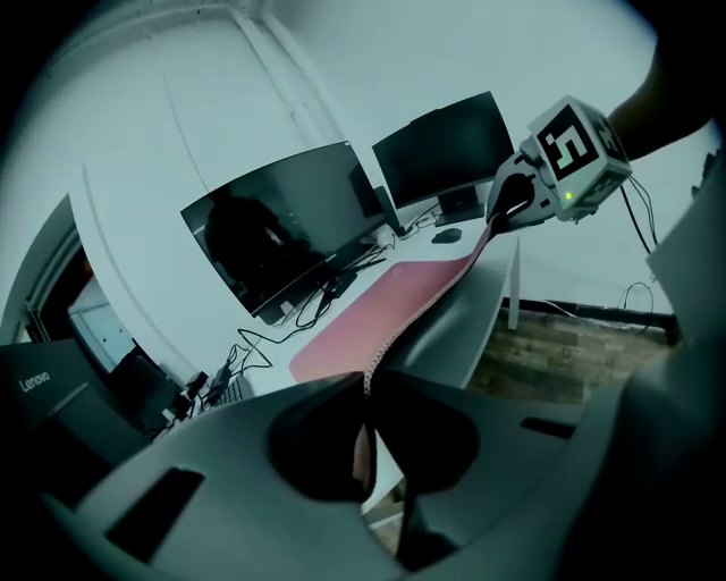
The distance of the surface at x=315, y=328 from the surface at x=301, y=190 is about 41.9 cm.
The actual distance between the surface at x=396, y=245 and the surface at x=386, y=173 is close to 35.1 cm.
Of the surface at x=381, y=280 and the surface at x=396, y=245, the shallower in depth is the surface at x=381, y=280.
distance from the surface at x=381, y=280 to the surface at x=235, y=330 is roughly 58.5 cm
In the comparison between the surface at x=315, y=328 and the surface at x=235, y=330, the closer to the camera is the surface at x=315, y=328.
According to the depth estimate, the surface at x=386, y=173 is 68.7 cm from the camera.
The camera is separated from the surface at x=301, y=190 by 46.7 cm.
